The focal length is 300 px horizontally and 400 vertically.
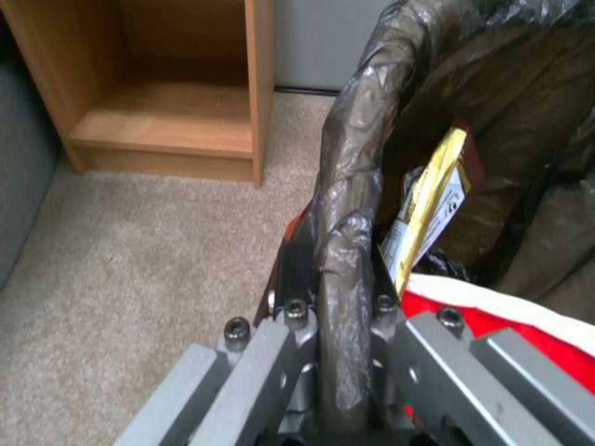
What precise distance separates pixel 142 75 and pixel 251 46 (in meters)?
0.442

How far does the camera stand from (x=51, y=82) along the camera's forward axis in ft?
1.936

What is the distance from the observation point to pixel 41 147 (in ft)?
1.979

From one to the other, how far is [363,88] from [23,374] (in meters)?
0.562

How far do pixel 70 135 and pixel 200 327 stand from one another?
44.6cm

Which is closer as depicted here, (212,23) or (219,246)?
(219,246)

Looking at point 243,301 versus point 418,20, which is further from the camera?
point 243,301

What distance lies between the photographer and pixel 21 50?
0.531 meters

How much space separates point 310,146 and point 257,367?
72.2 centimetres

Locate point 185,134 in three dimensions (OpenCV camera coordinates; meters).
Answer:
(-0.248, -0.152, 0.671)

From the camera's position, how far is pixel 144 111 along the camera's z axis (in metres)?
0.705

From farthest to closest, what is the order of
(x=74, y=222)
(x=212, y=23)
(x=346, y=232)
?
(x=212, y=23)
(x=74, y=222)
(x=346, y=232)

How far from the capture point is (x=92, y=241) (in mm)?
572

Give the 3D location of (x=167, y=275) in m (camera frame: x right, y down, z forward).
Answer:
(-0.234, 0.066, 0.545)

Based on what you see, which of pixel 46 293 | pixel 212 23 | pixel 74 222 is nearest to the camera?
pixel 46 293

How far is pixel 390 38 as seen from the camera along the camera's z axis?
13.0 cm

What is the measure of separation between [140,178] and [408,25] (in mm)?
673

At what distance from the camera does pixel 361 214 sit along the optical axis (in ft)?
0.360

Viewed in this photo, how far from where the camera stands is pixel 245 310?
1.699 ft

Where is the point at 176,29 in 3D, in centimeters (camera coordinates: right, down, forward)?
(-32.5, -39.3, 81.1)

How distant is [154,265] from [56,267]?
0.166 metres

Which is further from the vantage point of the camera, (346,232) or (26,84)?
(26,84)

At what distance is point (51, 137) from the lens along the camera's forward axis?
641mm
